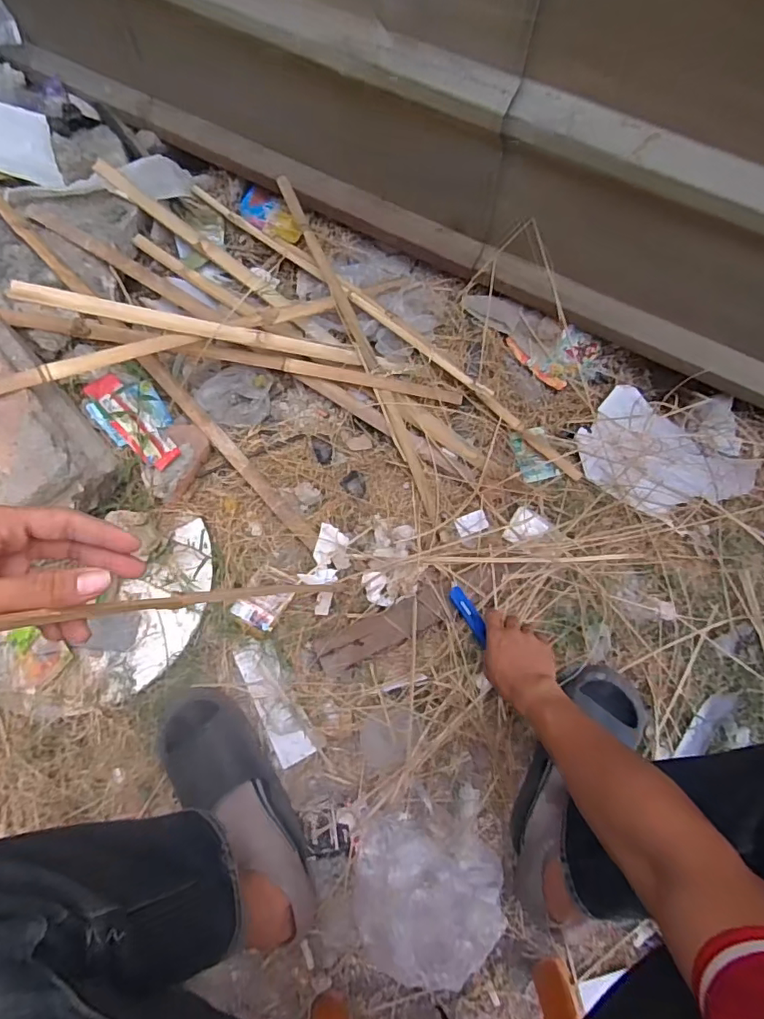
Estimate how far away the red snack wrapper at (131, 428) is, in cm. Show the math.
Endpoints: (95, 379), (176, 459)
Physical size ≈ 18.8 cm
Size in pixels = sqrt((176 - 95)^2 + (459 - 379)^2) = 114 px
Focal length ≈ 520 px
Distance from the camera = focal length * physical size / size in pixels = 520 * 18.8 / 114 = 85.8 cm
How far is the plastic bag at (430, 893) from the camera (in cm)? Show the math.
Endpoints: (413, 820), (413, 988)
Physical size ≈ 21.5 cm
Size in pixels = 988 - 820 = 168 px
Distance from the camera = focal length * physical size / size in pixels = 520 * 21.5 / 168 = 66.5 cm
